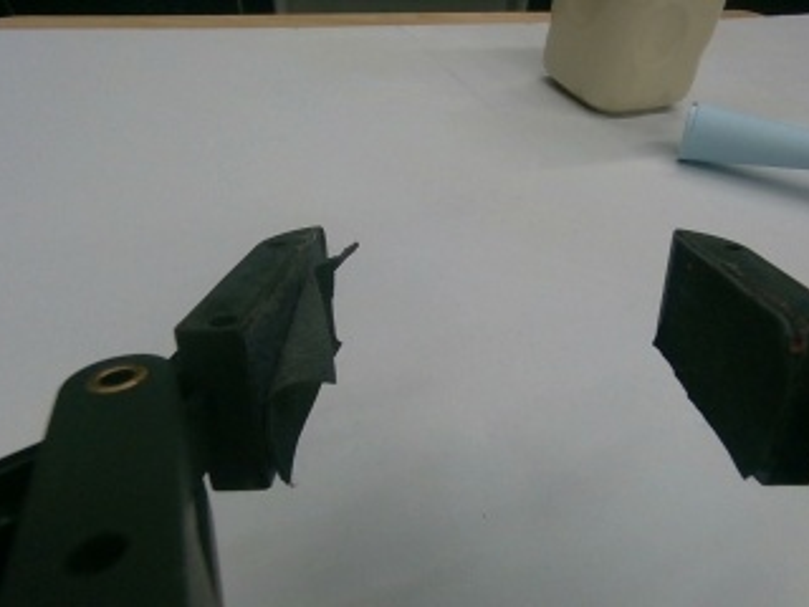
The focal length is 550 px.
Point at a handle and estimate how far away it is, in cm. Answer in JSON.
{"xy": [729, 137], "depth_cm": 29.2}
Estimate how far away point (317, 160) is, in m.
0.27
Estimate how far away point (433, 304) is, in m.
0.20
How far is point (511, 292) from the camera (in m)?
0.21
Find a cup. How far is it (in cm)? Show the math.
Pixel: (625, 46)
Opposite edges: (544, 56), (699, 56)
Apparent size = 699 − 544 = 155 px
Real size ≈ 9.5 cm
Distance from the camera = focal length × real size ÷ apparent size = 550 × 9.5 ÷ 155 = 33.7 cm
